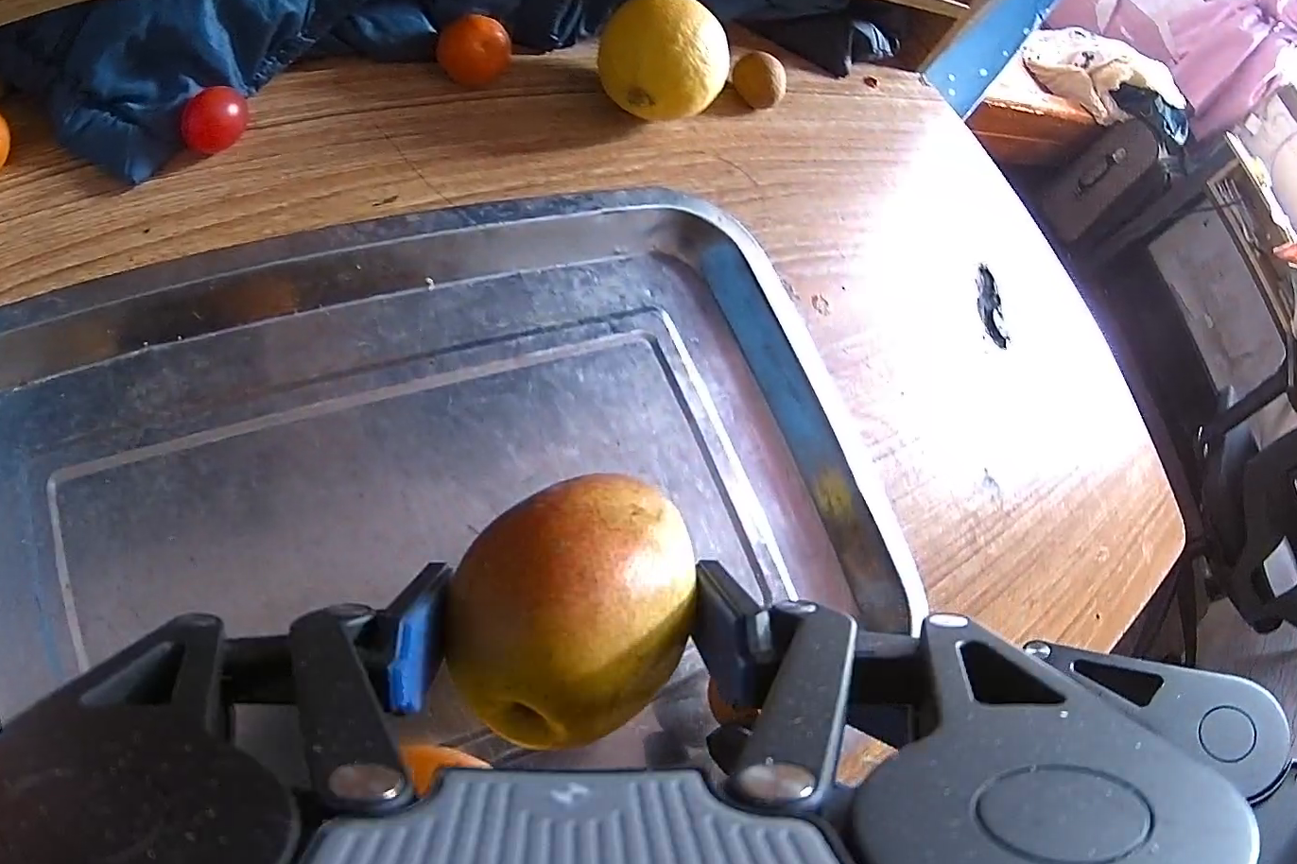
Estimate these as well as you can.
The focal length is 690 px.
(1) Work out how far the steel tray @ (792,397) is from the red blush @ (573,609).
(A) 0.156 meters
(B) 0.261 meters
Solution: (A)
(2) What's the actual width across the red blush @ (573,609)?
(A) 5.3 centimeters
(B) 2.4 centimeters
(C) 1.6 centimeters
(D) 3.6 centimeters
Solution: (A)
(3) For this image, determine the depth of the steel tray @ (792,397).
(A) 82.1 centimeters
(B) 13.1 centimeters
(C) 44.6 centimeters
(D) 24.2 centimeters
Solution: (D)
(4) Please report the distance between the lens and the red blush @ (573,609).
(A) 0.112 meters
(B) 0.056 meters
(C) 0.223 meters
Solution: (A)
